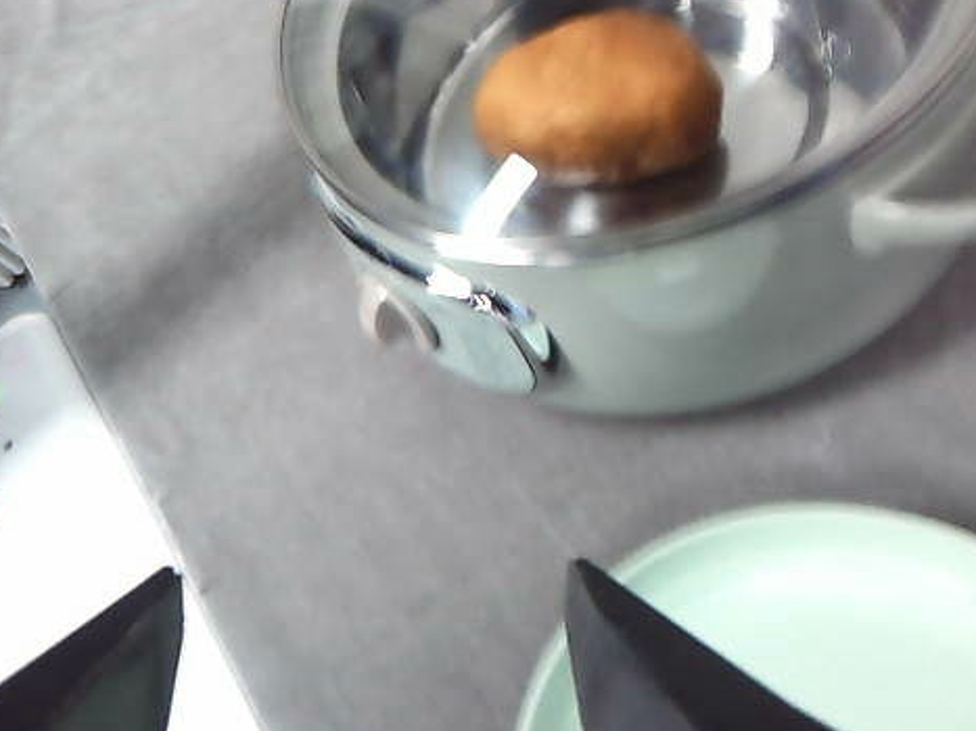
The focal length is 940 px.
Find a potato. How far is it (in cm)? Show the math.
Pixel: (600, 92)
Edge pixels: (477, 97), (722, 97)
Size in pixels = 722 - 477 = 245 px
Real size ≈ 9.0 cm
Distance from the camera = focal length · real size / size in pixels = 940 · 9.0 / 245 = 34.5 cm
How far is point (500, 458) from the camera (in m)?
0.404
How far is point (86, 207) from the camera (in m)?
0.587
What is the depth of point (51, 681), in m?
0.090
